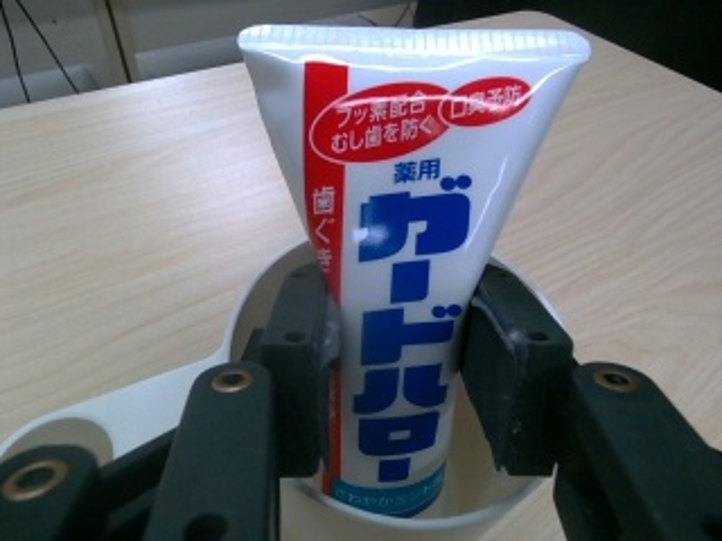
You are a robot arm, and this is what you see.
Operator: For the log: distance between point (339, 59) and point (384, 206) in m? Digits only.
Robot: 0.023
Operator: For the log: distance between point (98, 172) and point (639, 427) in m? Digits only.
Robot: 0.309
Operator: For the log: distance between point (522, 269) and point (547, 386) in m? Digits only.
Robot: 0.195
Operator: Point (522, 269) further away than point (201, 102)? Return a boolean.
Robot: False
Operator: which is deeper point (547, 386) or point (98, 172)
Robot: point (98, 172)
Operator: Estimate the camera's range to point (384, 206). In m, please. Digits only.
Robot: 0.078
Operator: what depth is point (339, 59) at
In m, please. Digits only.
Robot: 0.069
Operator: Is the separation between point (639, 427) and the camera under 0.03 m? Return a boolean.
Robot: False
